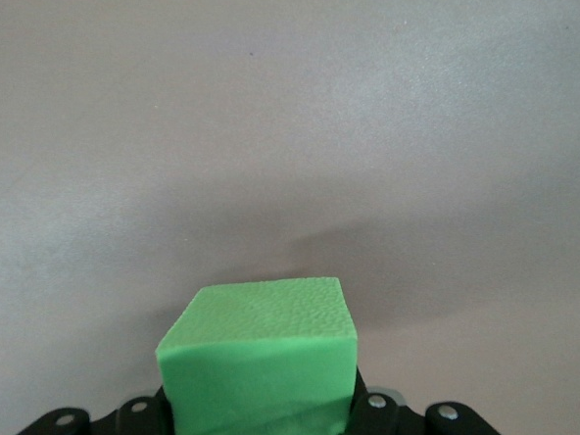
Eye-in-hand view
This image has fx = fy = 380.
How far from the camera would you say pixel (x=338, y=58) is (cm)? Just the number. 20.7
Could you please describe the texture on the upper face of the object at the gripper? Its upper face has a bumpy, dimpled texture.
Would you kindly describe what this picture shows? A green block sits between the black fingers of a gripper at the bottom of the view, in front of a plain greyish surface with soft shadows on it.
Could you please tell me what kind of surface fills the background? A plain, greyish, mostly smooth surface.
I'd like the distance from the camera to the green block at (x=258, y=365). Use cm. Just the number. 10.8
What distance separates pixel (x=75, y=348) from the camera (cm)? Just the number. 24.5
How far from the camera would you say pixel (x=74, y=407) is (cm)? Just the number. 25.1
